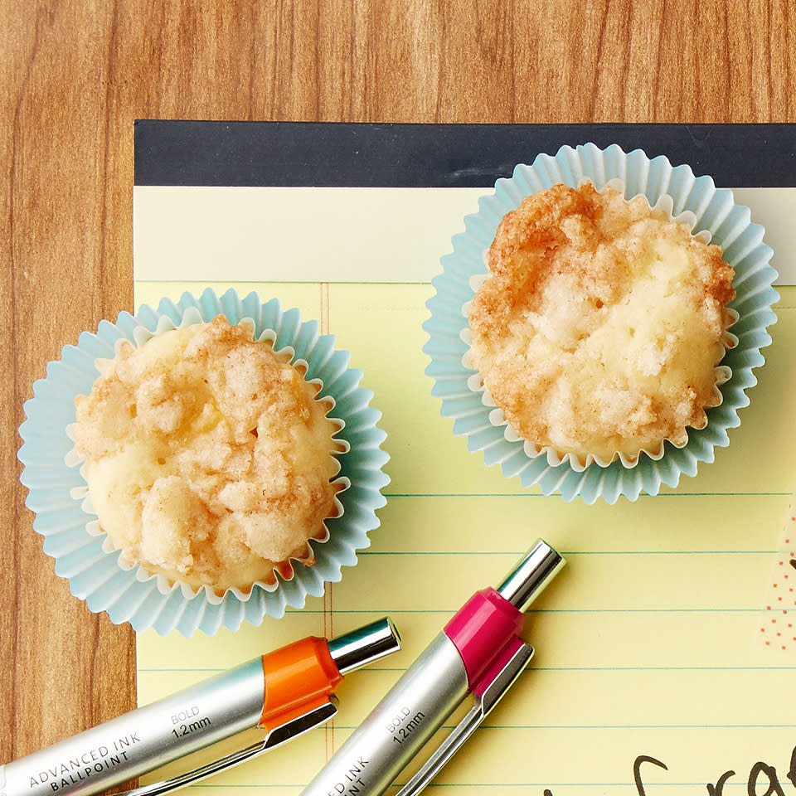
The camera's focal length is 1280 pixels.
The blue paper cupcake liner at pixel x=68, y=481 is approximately 5.4 centimeters in width.
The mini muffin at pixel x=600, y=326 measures 4.0 centimeters across.
